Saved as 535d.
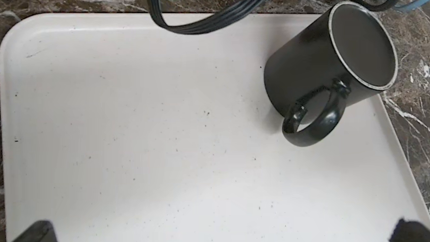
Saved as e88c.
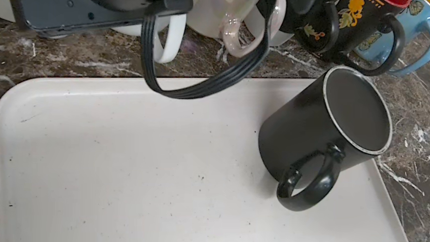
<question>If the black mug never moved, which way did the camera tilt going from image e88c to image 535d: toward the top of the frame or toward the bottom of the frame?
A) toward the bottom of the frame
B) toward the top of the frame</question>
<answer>A</answer>
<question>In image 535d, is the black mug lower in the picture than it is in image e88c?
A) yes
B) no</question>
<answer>B</answer>
